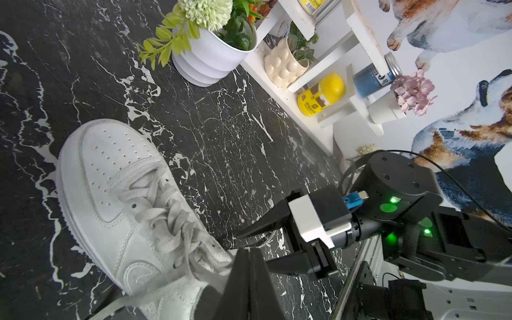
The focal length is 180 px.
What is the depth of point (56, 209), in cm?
17.9
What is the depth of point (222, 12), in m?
0.211
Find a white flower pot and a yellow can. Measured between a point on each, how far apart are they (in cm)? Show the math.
White flower pot: pixel (285, 69), depth ≈ 45.2 cm
Yellow can: pixel (326, 92), depth ≈ 47.4 cm
Difference in the image plane ≈ 12.2 cm
Depth difference = 47.4 - 45.2 = 2.2 cm
Total distance = sqrt(difference in the image plane^2 + depth difference^2) = sqrt(12.2^2 + 2.2^2) = 12.4 cm
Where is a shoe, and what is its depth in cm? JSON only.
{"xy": [137, 229], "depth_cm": 16.1}
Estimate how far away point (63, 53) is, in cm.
22.3
